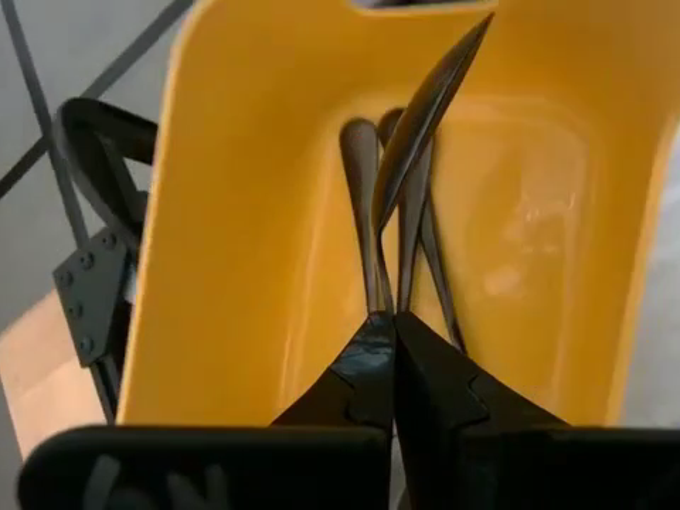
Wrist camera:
So which is further, the black-handled spoon near (432, 105) or pixel (558, 245)? Pixel (558, 245).
how far is it pixel (390, 359) to the orange bin near (241, 213)
Measure in inches. A rough figure will do. Say it as you would aloud. Four inches.
Estimate depth: the orange bin near (241, 213). Measure in inches. A rough figure will do. Say it as you would aloud. Seven inches.
How much further from the lens than pixel (390, 359) is pixel (323, 57)? Measure in inches. A rough figure will do. Say it as you would aloud. Three inches.
